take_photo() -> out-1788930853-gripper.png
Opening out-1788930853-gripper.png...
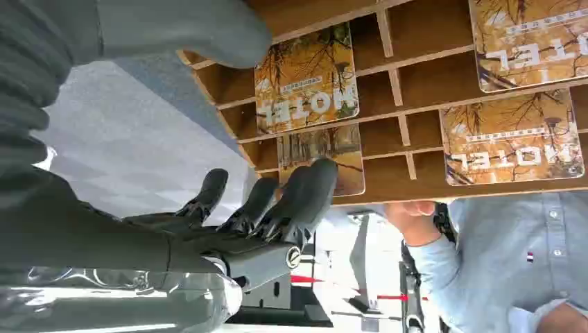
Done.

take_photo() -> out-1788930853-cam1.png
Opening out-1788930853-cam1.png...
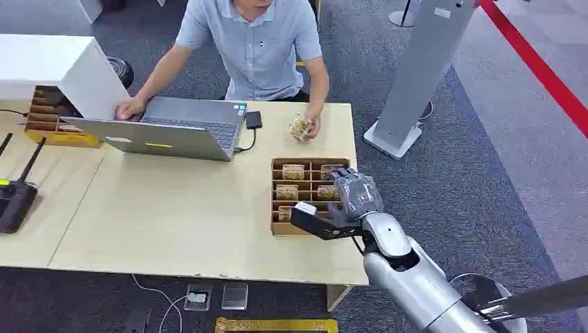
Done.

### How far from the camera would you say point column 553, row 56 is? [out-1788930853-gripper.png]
0.112 meters

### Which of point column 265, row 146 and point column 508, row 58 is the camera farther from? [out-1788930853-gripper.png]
Point column 265, row 146

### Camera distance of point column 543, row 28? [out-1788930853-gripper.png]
0.114 meters

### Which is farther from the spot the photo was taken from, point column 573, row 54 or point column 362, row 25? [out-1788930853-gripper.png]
Point column 362, row 25

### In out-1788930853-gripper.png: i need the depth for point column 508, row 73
0.116 meters

